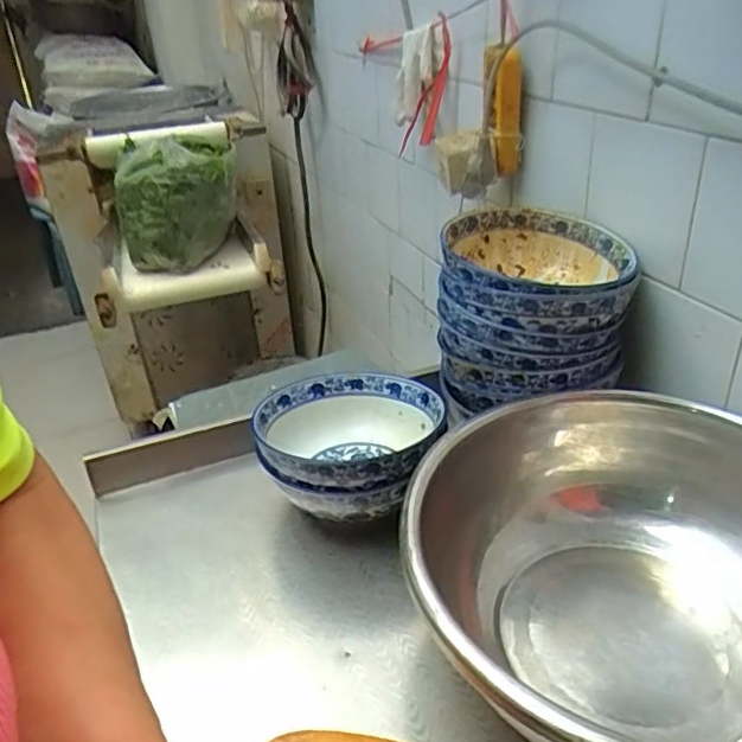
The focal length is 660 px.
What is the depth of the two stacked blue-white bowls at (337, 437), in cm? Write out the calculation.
Edge pixels: (251, 421), (447, 421)
Real size ≈ 20.8 cm
Apparent size = 447 - 251 = 196 px
Depth = focal length · real size / apparent size = 660 · 20.8 / 196 = 70.0 cm
